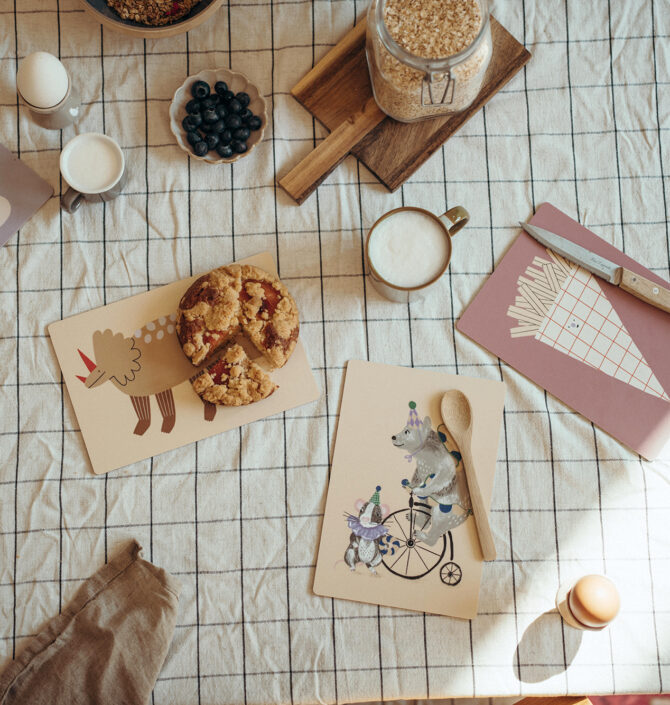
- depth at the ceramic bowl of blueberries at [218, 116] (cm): 91.3
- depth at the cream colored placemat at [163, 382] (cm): 91.3
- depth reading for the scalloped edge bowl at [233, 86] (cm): 93.4
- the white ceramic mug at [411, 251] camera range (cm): 88.4
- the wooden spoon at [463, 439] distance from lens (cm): 90.0
